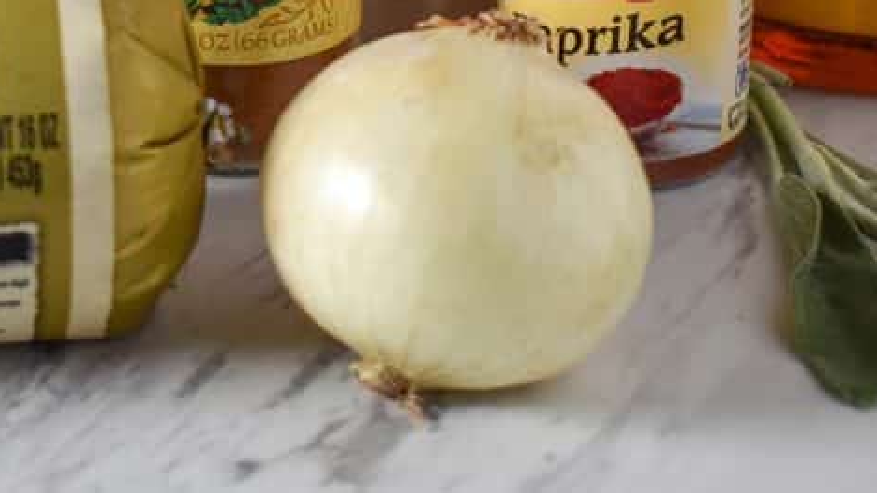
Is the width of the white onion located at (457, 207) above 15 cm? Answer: No
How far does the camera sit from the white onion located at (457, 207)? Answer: Roughly 56.3 cm from the viewpoint.
